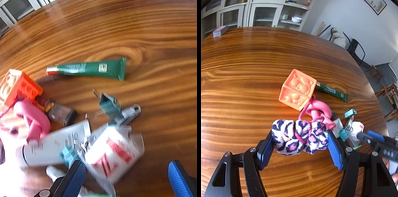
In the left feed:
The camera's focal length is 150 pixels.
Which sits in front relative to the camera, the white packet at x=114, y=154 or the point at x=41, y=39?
white packet at x=114, y=154
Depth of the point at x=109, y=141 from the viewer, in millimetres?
123
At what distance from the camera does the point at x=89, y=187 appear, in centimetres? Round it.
14
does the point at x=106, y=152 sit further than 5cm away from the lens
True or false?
true
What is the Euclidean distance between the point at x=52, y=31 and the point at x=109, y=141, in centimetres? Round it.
32
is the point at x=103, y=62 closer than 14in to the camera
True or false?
true
